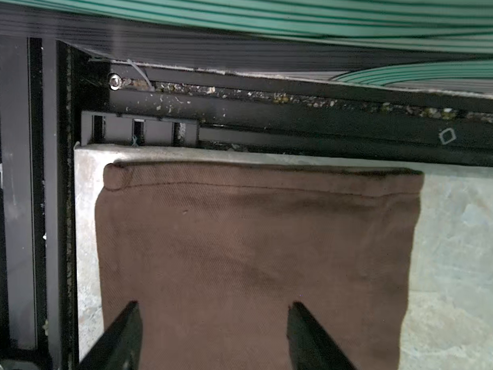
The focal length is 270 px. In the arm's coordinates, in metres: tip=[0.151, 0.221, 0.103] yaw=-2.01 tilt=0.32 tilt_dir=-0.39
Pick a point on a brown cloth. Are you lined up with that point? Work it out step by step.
Brown cloth: pixel (223, 242)
Going straight down, the gripper lands at: (213, 214)
Gap right in the image ≈ 0.007 m
Gap up in the image ≈ -0.020 m
Image right, in the arm's axes = (cos(yaw), sin(yaw)) = (cos(-2.01), sin(-2.01)) = (-0.425, -0.905)
Image up, in the arm's axes = (-sin(yaw), cos(yaw)) = (0.905, -0.425)
Move = gap right × image right + gap up × image up = 0.007 × (-0.425, -0.905) + (-0.020) × (0.905, -0.425) = (-0.021, 0.002) m
New position = tip + move = (0.151, 0.221) + (-0.021, 0.002) = (0.130, 0.223) m
Length of the move = √((-0.021)² + 0.002²) = 0.021 m
Lined up (within 0.02 m)? 0.021 ≥ 0.02, so no
